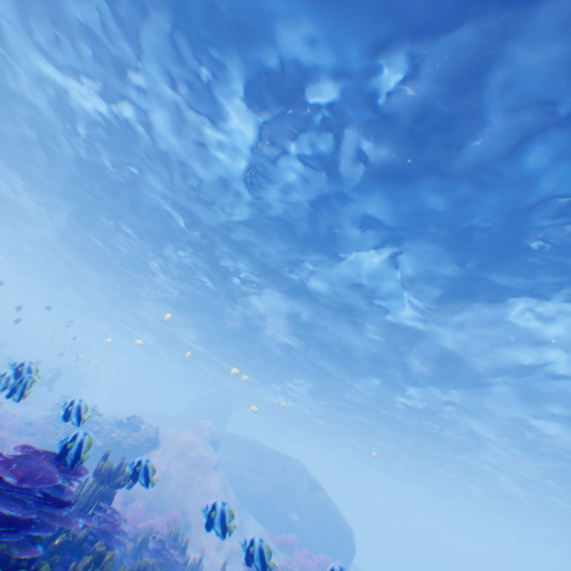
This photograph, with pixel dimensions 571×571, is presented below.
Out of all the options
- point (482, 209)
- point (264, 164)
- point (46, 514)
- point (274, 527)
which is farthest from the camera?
point (274, 527)

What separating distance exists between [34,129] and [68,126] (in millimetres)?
3050

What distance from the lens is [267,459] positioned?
26469mm

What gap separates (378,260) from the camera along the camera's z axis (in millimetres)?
13047

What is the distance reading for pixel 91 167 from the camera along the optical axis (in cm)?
1599

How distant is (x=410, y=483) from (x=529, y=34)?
178 ft

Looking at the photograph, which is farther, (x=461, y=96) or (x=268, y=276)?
(x=268, y=276)

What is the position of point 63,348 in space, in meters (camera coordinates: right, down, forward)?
(-38.39, 10.89, 49.44)

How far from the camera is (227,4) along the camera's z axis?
8.09 meters

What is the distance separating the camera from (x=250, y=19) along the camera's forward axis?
320 inches

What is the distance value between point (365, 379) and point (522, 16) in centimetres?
2144

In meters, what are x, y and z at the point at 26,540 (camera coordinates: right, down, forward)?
(-3.53, 3.47, 3.88)

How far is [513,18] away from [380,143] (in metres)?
3.77

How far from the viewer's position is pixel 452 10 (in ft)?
21.5

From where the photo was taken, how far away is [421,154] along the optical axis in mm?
9062

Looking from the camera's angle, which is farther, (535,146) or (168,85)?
(168,85)

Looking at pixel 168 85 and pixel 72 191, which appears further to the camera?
pixel 72 191

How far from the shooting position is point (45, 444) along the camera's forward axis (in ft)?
49.4

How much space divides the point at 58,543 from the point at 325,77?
12.3 m

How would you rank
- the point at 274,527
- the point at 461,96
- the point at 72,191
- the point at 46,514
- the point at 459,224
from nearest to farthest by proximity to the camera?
1. the point at 46,514
2. the point at 461,96
3. the point at 459,224
4. the point at 72,191
5. the point at 274,527

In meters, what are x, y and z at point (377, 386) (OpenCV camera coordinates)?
(7.44, 8.16, 23.02)

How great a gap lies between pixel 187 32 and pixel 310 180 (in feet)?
19.8

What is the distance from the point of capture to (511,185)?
873 cm
